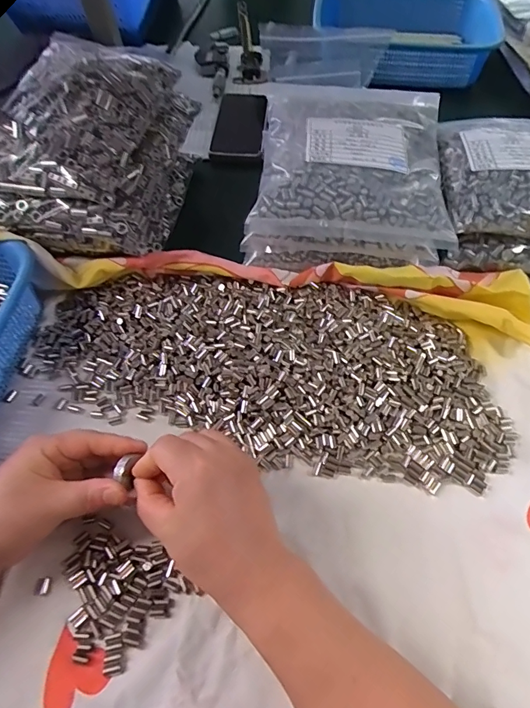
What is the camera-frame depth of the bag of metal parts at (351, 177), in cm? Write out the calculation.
Opposite edges: (244, 233), (455, 233)
True size across the view ~ 22.0 cm
Apparent size = 455 - 244 = 211 px
Focal length ~ 430 px
Distance from the camera = focal length * true size / apparent size = 430 * 22.0 / 211 = 44.8 cm
